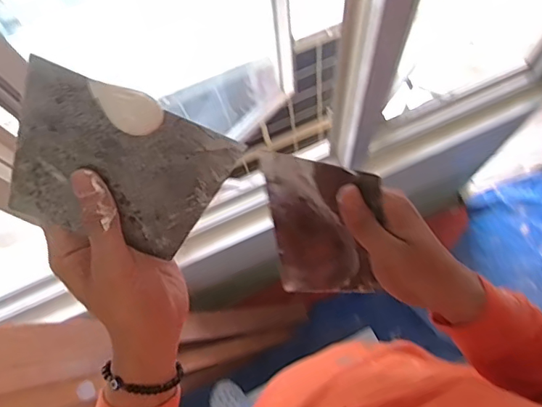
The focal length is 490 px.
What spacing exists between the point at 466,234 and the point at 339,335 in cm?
70.9

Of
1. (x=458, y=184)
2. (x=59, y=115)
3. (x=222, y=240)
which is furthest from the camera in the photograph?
(x=458, y=184)

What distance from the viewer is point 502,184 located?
6.726ft

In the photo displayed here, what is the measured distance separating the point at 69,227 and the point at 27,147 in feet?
0.191

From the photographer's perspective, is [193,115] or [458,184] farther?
[458,184]

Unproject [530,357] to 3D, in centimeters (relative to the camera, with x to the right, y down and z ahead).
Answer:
(21.0, 12.5, 39.3)

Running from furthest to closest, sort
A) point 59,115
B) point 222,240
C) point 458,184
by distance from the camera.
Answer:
point 458,184 > point 222,240 > point 59,115

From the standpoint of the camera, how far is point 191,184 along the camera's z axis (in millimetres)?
348

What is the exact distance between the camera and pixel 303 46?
126.6 centimetres

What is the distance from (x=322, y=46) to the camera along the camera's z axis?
1.266 metres

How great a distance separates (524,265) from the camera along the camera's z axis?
197.0 centimetres

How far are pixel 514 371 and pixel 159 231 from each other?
0.313 meters

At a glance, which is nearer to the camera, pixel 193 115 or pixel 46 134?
pixel 46 134

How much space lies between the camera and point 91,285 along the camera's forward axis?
325 mm

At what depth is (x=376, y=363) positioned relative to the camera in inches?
18.42

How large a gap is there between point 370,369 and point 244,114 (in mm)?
841

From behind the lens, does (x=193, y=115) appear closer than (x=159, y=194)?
No

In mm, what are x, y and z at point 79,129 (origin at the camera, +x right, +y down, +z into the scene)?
(-123, -48, 322)

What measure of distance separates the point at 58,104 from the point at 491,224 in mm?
1942

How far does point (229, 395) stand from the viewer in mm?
1452

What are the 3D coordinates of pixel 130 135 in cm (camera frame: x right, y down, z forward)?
(-9.2, -4.5, 32.8)

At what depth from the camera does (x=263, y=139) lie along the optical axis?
1587mm

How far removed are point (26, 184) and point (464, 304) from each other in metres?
0.325
